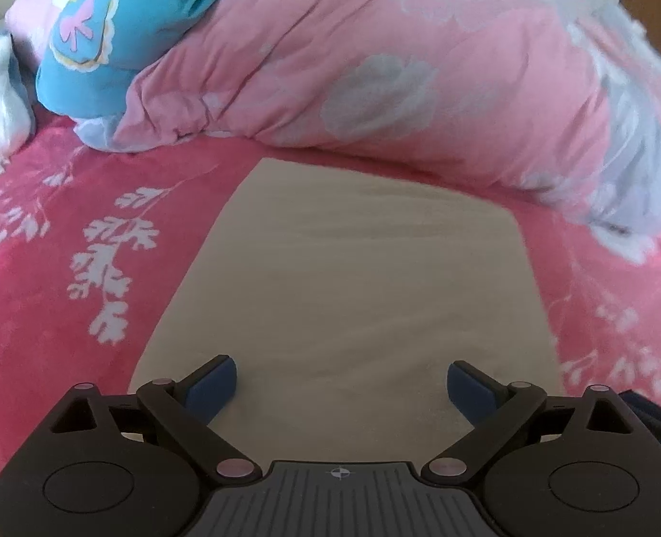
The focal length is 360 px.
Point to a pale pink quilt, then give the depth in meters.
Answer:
(388, 75), 0.287 meters

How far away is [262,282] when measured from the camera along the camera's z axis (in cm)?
19.5

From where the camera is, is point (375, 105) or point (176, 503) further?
point (375, 105)

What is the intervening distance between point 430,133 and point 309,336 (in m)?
0.246

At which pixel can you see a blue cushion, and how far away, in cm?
(101, 46), 23.9 cm

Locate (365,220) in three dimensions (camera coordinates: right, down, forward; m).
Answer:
(0.023, -0.032, 0.238)

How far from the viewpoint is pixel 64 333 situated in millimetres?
187

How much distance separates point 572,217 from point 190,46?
1.585 feet

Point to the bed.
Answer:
(29, 262)

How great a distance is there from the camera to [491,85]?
281 mm

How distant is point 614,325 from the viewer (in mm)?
259

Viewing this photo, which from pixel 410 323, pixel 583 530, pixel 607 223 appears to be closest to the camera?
pixel 583 530

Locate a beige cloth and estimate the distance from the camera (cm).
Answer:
(350, 271), 21.0 cm

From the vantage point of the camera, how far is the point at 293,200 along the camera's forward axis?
241 mm

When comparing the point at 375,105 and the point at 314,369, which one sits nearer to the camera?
the point at 314,369

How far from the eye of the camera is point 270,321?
0.591 feet

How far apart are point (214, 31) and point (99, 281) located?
0.775 feet

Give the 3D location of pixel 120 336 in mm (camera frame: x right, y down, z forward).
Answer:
(-131, 41, 195)

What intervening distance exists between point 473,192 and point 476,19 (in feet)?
0.639

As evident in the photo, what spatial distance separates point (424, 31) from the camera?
26.1cm

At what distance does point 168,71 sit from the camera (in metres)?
0.298
